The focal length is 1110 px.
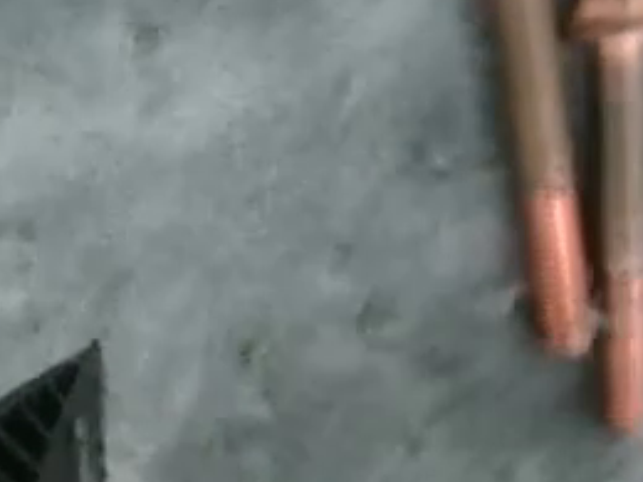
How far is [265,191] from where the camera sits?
17.6 cm

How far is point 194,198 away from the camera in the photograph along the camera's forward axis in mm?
172

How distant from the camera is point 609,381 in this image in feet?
0.647

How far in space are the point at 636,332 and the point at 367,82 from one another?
0.062 meters

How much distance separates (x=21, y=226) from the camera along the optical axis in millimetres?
164

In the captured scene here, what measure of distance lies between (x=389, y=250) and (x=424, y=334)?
0.051ft

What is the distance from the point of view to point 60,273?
0.167 m

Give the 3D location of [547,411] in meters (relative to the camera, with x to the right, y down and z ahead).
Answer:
(0.038, 0.029, 0.199)

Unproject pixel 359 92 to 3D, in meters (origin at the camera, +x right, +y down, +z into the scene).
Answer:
(0.006, -0.024, 0.179)

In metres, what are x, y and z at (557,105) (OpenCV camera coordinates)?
(0.036, -0.021, 0.180)

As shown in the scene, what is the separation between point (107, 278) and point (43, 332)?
13 millimetres

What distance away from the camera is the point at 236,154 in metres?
0.174

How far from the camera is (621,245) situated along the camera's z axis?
0.190m

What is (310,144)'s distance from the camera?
0.583 feet

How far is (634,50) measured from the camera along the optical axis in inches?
7.16

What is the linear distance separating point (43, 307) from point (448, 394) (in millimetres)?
70
